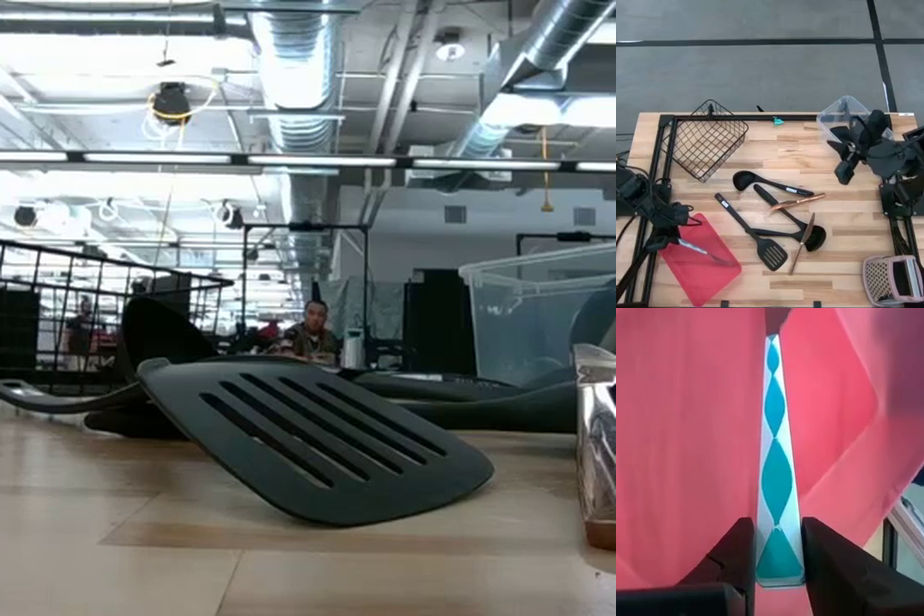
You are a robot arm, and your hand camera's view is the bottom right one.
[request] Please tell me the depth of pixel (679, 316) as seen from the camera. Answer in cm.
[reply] 19.6 centimeters
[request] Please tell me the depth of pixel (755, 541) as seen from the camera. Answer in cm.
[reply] 8.4 centimeters
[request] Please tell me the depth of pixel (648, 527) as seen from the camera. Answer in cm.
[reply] 18.7 centimeters
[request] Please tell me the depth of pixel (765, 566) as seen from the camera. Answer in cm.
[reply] 8.9 centimeters
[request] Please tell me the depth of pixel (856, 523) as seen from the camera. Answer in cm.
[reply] 23.4 centimeters
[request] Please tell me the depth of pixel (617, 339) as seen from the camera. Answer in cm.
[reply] 17.7 centimeters
